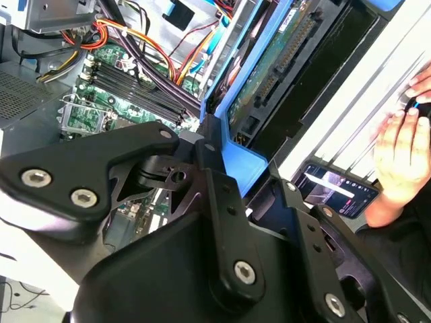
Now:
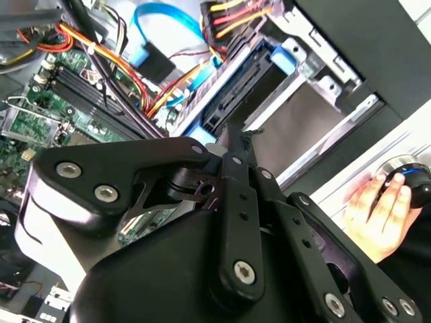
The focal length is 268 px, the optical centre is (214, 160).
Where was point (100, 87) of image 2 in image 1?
[133, 73]
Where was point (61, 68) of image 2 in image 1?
[99, 63]
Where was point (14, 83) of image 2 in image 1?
[64, 86]
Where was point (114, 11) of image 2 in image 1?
[136, 3]
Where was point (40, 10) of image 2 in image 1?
[80, 14]
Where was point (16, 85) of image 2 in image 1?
[66, 87]
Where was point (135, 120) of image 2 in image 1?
[167, 90]
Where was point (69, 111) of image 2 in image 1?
[111, 100]
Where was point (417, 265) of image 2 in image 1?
out of view
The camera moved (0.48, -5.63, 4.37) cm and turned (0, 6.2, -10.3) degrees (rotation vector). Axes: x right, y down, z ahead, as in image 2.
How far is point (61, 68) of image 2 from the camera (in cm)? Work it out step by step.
Match in image 1: (99, 63)
Lens distortion: small
With the camera's turn undone = (99, 63) rotated by (0, -6.2, 10.3) degrees = (84, 35)
Shift in y = 35 - 68 = -33 px
Pixels from centre = 35 - 160 = -125 px
Depth = (focal length * move down - pixels from centre * move ahead) / shift = (268 * (-5.63) - (-125) * 4.37) / (-33) = (-1508.84 - (-546.25)) / (-33) = -962.59 / (-33) = 29.2 cm
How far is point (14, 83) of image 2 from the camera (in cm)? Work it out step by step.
Match in image 1: (64, 86)
Lens distortion: small
With the camera's turn undone = (64, 86) rotated by (0, -6.2, 10.3) degrees = (41, 51)
Shift in y = 51 - 83 = -32 px
Pixels from centre = 51 - 160 = -109 px
Depth = (focal length * move down - pixels from centre * move ahead) / shift = (268 * (-5.63) - (-109) * 4.37) / (-32) = (-1508.84 - (-476.33)) / (-32) = -1032.51 / (-32) = 32.3 cm
